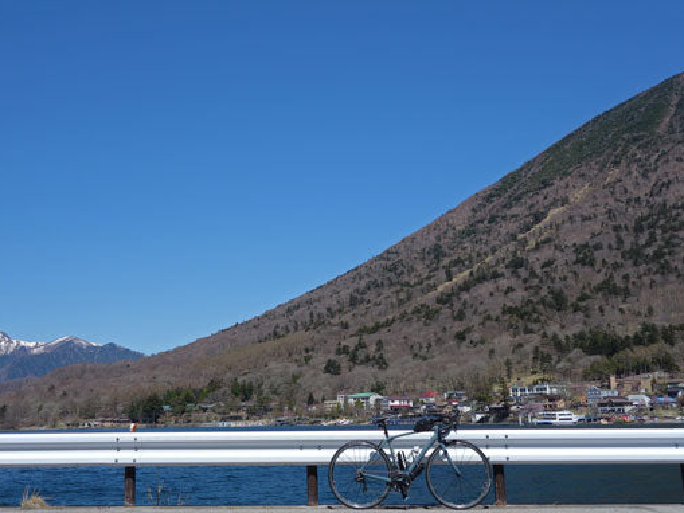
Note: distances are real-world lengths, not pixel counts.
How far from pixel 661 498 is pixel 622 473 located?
10.9 metres

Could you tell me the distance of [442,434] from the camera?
1063 cm

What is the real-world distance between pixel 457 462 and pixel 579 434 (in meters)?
1.90

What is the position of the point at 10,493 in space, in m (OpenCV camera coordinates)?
(-13.06, 9.34, 27.31)

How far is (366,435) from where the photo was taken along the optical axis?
11.0 meters

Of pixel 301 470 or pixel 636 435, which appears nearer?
pixel 636 435

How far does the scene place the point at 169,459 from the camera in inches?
425

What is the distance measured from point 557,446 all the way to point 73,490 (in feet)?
68.1

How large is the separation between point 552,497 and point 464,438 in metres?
16.3

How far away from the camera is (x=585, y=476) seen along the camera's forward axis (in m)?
33.3

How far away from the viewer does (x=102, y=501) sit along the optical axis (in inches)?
894

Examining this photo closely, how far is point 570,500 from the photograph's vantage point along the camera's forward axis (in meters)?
24.1

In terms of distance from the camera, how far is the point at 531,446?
10.7 metres

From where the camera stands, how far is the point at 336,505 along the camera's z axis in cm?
1095

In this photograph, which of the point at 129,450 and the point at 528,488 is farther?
the point at 528,488

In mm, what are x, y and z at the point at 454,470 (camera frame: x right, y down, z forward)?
(1678, 3196, 10450)

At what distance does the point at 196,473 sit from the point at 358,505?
23578mm

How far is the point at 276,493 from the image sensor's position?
910 inches

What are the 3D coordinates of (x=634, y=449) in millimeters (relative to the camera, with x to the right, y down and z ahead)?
(4434, 2926, 10675)

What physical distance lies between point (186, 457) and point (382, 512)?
3102 mm
